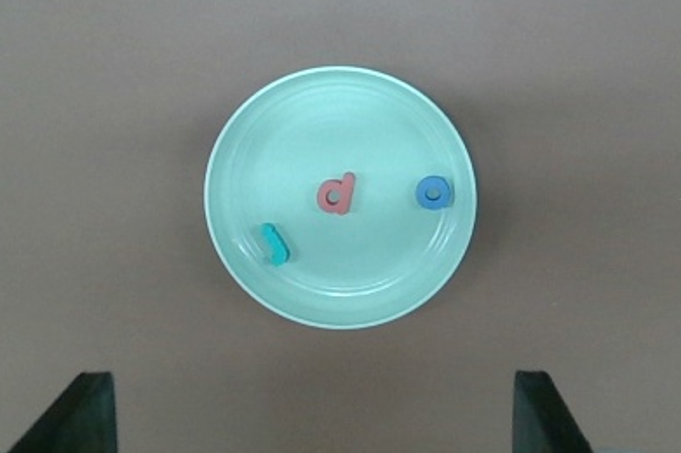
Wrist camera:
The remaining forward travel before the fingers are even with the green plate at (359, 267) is 13.6 inches.
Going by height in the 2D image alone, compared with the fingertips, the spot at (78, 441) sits lower.
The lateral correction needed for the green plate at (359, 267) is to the right.
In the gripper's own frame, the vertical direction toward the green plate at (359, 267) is down.
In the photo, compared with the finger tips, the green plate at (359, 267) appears higher.
